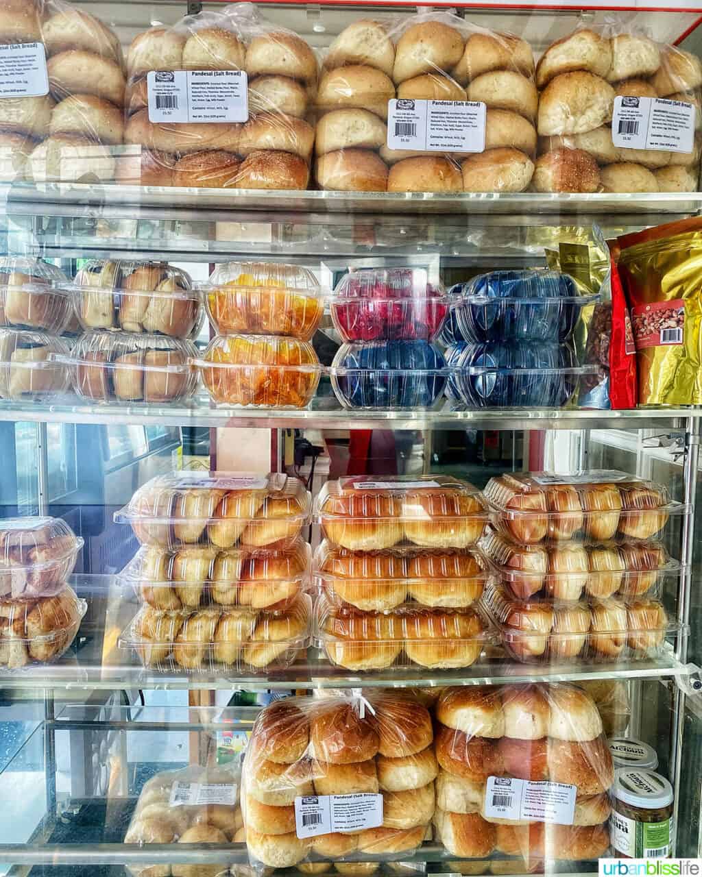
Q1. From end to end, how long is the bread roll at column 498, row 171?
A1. It's 2.8 inches long.

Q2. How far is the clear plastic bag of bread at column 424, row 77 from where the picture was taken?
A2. Depth: 32.5 inches.

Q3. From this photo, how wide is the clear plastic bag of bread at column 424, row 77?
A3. Looks like 8.8 inches.

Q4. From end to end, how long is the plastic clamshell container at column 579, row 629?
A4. Around 7.8 inches long.

